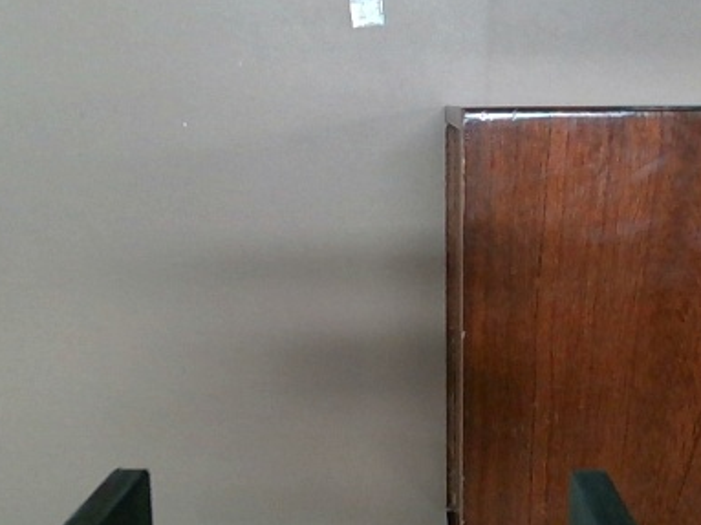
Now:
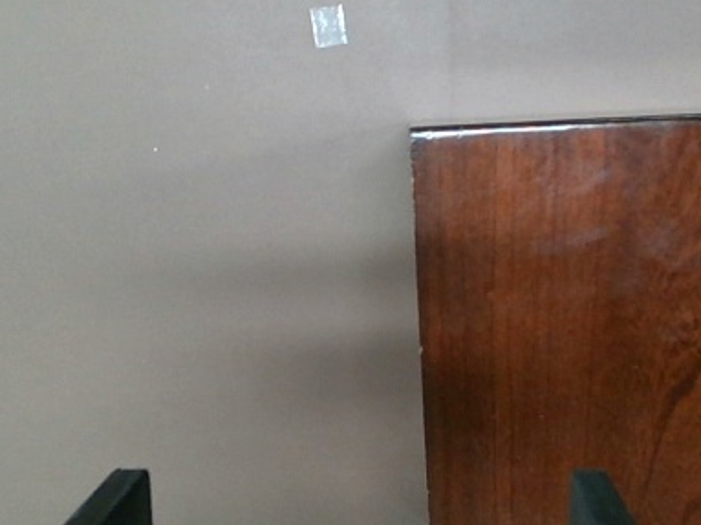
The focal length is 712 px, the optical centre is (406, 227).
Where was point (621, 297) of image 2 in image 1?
[668, 288]
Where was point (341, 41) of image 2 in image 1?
[378, 22]
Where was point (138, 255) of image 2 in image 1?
[163, 231]
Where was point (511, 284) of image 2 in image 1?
[558, 271]
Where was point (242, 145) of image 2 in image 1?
[273, 124]
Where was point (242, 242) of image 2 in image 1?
[269, 222]
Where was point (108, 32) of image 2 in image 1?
[142, 3]
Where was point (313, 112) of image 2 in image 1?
[347, 93]
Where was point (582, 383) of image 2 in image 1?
[625, 374]
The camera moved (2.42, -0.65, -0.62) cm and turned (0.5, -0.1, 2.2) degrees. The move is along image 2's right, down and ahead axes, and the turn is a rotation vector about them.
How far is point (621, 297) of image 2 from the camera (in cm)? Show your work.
In image 1: (668, 288)
Lens distortion: small
With the camera's turn undone = (668, 288) rotated by (-0.5, 0.1, -2.2) degrees = (672, 284)
Parallax in x = 672 - 621 = 51 px
Pixels from centre = 672 - 406 = 266 px
Depth = (focal length · move right - pixels from centre · move ahead) / parallax = (712 · 2.42 - 266 · (-0.62)) / 51 = (1723.04 - (-164.92)) / 51 = 1887.96 / 51 = 37.0 cm
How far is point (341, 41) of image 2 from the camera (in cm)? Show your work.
In image 1: (378, 22)
Lens distortion: small
With the camera's turn undone = (378, 22) rotated by (-0.5, 0.1, -2.2) degrees = (372, 30)
Parallax in x = 372 - 341 = 31 px
Pixels from centre = 372 - 406 = -34 px
Depth = (focal length · move right - pixels from centre · move ahead) / parallax = (712 · 2.42 - (-34) · (-0.62)) / 31 = (1723.04 - 21.08) / 31 = 1701.96 / 31 = 54.9 cm
